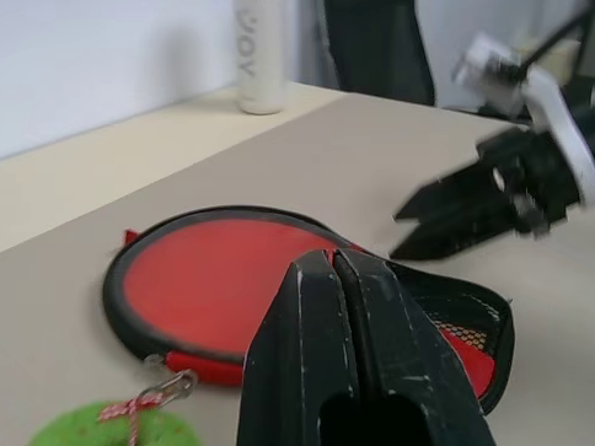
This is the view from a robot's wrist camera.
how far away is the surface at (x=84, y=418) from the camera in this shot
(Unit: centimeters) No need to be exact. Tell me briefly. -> Roughly 25 cm from the viewpoint.
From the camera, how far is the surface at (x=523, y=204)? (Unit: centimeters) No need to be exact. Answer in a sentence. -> That's 30 cm.
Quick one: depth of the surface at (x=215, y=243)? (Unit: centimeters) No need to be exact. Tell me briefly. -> 40 cm or so.
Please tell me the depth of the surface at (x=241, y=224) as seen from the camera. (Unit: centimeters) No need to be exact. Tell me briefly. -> Estimated at 43 cm.
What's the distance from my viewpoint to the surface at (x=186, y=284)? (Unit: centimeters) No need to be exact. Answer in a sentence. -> It's about 35 cm away.
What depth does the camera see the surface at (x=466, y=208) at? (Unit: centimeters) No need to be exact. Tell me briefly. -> 31 cm from the camera.
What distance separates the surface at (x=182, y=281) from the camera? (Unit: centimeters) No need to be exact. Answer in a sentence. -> It's 36 cm away.
